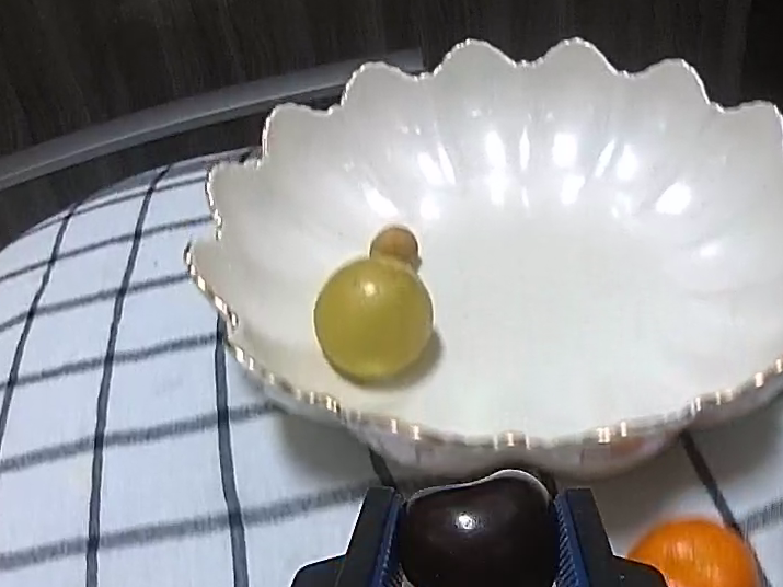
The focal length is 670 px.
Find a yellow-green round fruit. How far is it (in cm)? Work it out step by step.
Location: (372, 310)
Edges: (372, 257), (372, 382)
Apparent size = 382 - 257 = 125 px
True size ≈ 4.9 cm
Depth = focal length * true size / apparent size = 670 * 4.9 / 125 = 26.3 cm
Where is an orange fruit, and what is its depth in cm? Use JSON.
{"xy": [706, 567], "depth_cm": 18.2}
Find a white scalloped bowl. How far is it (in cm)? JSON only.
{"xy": [634, 261], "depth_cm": 33.0}
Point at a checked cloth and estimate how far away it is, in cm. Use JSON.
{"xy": [80, 483], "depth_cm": 24.8}
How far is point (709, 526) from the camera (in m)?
0.194
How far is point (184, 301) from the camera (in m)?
0.329
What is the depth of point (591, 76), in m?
0.367
